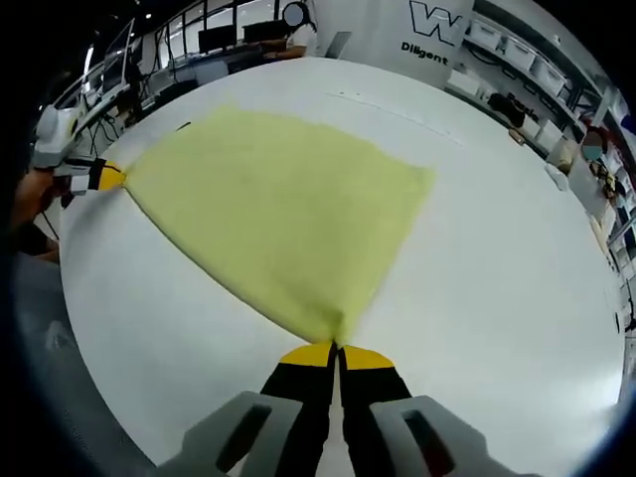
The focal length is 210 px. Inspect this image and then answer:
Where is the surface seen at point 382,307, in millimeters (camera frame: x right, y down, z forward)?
(36, 40, 137)

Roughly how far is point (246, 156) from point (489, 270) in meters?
0.276

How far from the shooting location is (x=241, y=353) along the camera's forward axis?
112mm

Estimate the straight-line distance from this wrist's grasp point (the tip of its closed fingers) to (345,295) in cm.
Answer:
2.6

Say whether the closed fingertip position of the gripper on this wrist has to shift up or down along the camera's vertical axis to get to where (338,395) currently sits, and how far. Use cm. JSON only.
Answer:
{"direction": "down", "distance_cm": 3.0}

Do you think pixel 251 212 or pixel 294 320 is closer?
pixel 294 320

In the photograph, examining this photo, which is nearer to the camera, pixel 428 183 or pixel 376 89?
pixel 428 183

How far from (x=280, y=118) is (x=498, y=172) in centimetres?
38.3

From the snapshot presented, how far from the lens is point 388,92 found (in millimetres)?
407

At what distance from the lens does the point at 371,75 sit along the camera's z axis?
1.742ft

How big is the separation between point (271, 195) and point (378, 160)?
0.414 ft

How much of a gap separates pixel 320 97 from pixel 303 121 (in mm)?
136

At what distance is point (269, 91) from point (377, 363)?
0.490 m

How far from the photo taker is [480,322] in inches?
5.24

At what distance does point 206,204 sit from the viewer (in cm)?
16.4

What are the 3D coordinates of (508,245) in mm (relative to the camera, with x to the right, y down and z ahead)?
(210, -3, 180)

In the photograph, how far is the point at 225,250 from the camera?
14.2 cm

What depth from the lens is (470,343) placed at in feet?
0.408

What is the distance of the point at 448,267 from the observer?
0.517ft

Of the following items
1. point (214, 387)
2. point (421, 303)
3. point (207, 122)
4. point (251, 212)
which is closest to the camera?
point (214, 387)

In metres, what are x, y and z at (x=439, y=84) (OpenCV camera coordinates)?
(1.228, -1.820, 1.556)

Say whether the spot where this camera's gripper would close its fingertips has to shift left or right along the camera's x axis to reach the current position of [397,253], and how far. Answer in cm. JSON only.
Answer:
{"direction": "right", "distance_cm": 4.3}

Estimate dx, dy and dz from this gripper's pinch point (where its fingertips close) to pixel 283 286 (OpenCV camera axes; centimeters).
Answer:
(-4.1, -3.1, 0.4)

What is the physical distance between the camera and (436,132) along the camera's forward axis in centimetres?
30.4

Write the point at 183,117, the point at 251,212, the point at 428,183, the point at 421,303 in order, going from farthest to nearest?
the point at 183,117 > the point at 428,183 > the point at 251,212 > the point at 421,303

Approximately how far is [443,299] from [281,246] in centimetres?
12.9

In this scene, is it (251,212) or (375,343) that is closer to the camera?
(375,343)
